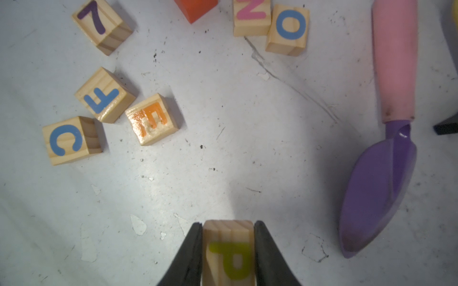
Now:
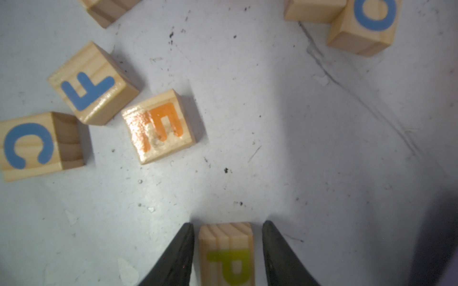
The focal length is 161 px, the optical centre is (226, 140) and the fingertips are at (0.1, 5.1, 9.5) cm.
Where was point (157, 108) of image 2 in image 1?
[148, 107]
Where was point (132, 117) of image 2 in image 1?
[132, 114]
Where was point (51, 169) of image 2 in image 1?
[82, 154]
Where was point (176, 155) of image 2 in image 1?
[165, 139]
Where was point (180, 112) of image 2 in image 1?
[164, 108]
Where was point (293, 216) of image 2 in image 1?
[252, 175]
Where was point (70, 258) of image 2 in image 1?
[97, 218]
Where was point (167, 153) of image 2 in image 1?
[158, 137]
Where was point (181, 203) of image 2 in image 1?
[172, 172]
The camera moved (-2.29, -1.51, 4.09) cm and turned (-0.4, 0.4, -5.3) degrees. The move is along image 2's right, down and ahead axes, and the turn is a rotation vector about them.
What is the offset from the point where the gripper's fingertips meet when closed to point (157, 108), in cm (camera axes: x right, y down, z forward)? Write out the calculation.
Same point in image 1: (148, 107)
Lens distortion: small
Without the rotation = (148, 107) rotated by (0.4, -0.4, 5.3) degrees = (150, 99)
Shift in y = 99 - 108 = -9 px, too small to triangulate
Depth ~ 8.5 cm
Right of the camera = (x - centre x) * depth / focal length = (157 - 226) * 8.5 / 161 = -3.6 cm
Down from the camera = (y - centre y) * depth / focal length = (108 - 140) * 8.5 / 161 = -1.7 cm
From the fingertips = (right, down, depth) - fingertips = (-3.6, -1.7, 8.5) - (0.1, 5.1, 9.5) = (-3.7, -6.8, -1.0) cm
If I closed now, would that point be between the fingertips? no
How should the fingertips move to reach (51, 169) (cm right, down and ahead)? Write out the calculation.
Same point in image 1: (82, 154)
Lens distortion: small
Without the rotation = (82, 154) rotated by (0.4, -0.4, 5.3) degrees = (79, 139)
Shift in y = 139 - 169 = -30 px
Pixels from centre = 139 - 140 = -1 px
Depth = (focal length * move down - pixels from centre * move ahead) / shift = (161 * (-1.51) - (-1) * 4.09) / (-30) = (-243.11 - (-4.09)) / (-30) = -239.02 / (-30) = 8.0 cm
Right of the camera = (x - centre x) * depth / focal length = (51 - 226) * 8.0 / 161 = -8.7 cm
Down from the camera = (y - centre y) * depth / focal length = (169 - 140) * 8.0 / 161 = 1.4 cm
From the fingertips = (right, down, depth) - fingertips = (-8.7, 1.4, 8.0) - (0.1, 5.1, 9.5) = (-8.8, -3.7, -1.5) cm
If I closed now, would that point be between the fingertips? no
